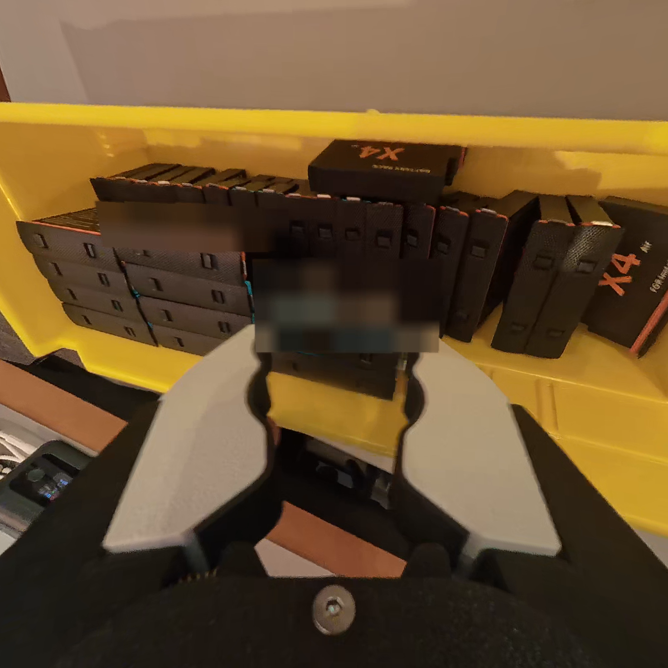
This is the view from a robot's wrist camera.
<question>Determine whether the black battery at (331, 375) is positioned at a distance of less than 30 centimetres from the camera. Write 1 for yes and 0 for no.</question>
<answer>1</answer>
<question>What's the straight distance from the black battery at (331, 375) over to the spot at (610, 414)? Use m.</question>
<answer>0.107</answer>
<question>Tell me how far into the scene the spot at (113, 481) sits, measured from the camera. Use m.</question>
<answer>0.069</answer>
